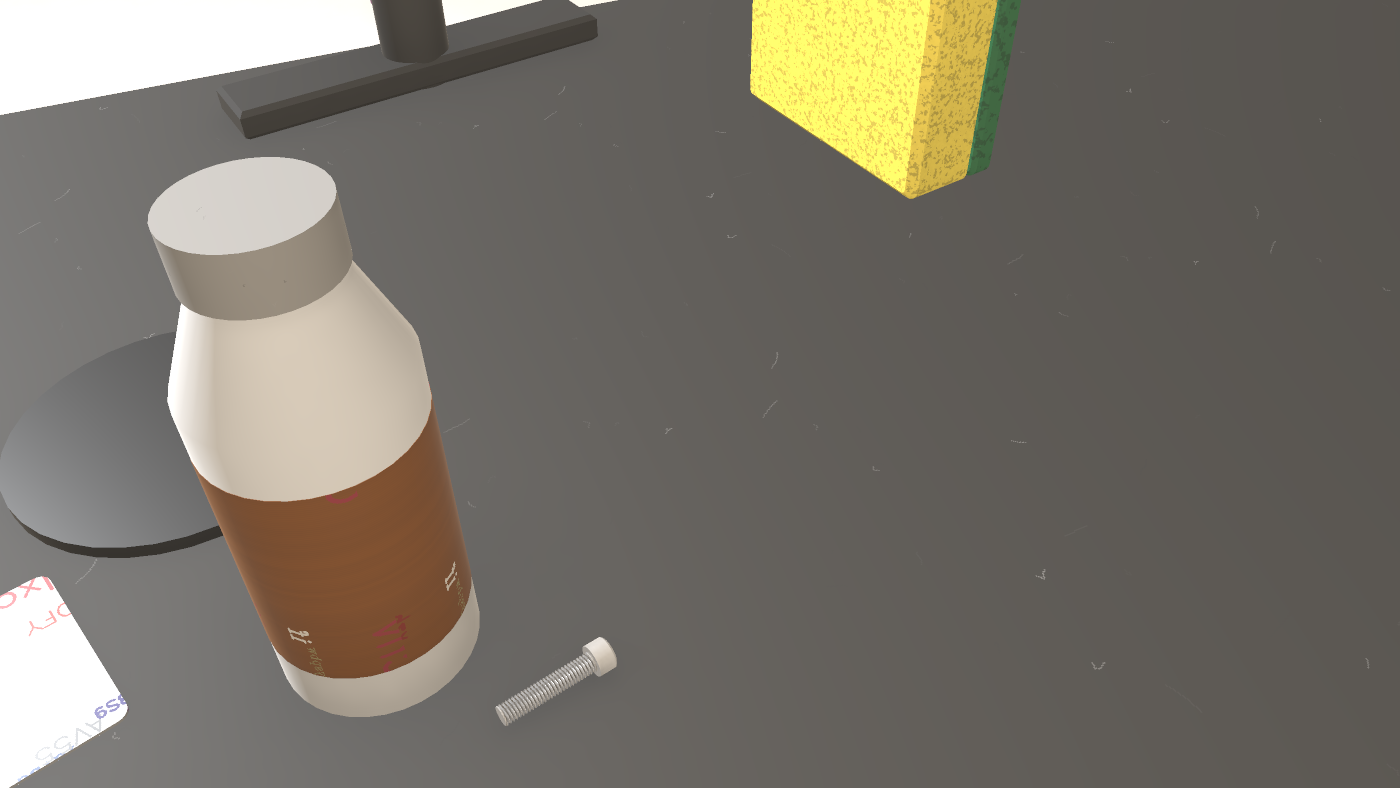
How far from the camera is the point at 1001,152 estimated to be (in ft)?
1.409

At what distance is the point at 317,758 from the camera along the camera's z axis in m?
0.240

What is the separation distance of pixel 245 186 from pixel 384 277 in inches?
7.21

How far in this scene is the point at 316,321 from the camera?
18.9 centimetres

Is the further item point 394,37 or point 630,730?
point 394,37

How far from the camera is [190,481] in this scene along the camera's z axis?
0.296 meters

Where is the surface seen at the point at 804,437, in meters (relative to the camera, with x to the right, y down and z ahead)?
(0.029, 0.012, 0.313)

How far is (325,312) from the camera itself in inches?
7.49

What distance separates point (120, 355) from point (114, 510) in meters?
0.066

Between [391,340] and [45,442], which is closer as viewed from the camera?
[391,340]

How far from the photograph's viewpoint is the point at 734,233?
38.9 centimetres

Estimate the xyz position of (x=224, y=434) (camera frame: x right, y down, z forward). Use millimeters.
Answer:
(-82, 7, 192)

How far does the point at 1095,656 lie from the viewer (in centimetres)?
25.9

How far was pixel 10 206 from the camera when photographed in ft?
1.324

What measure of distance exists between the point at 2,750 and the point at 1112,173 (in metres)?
0.387

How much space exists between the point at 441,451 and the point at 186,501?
4.09 inches

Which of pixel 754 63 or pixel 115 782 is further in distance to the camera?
pixel 754 63
